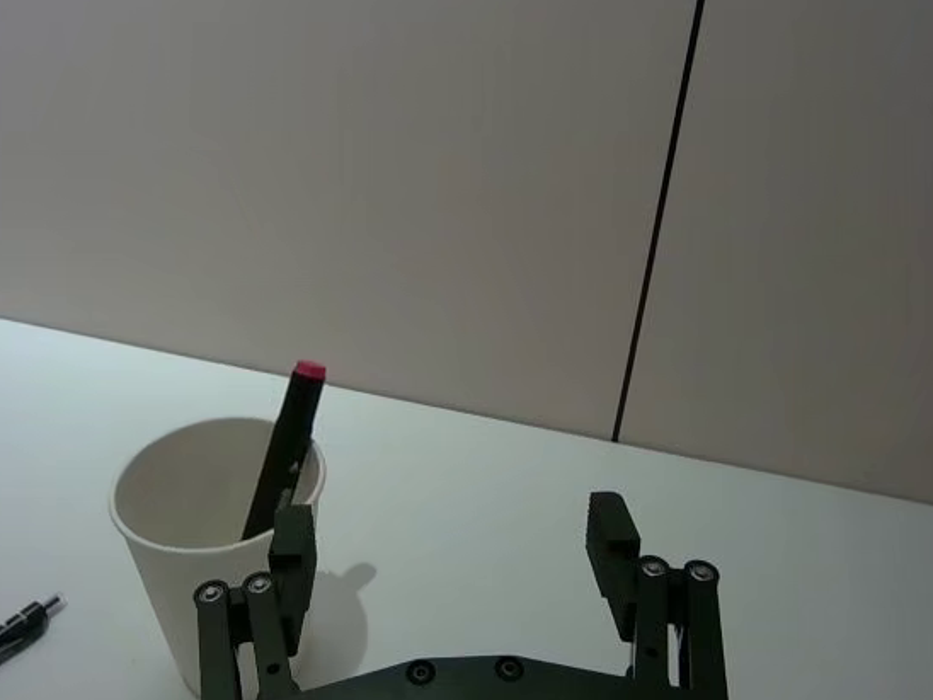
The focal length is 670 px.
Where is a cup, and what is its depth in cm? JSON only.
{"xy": [183, 496], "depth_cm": 31.7}
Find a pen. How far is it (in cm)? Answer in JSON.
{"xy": [26, 627], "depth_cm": 33.4}
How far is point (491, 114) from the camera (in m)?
0.422
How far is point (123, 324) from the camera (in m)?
0.589
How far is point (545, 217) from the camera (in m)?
0.443
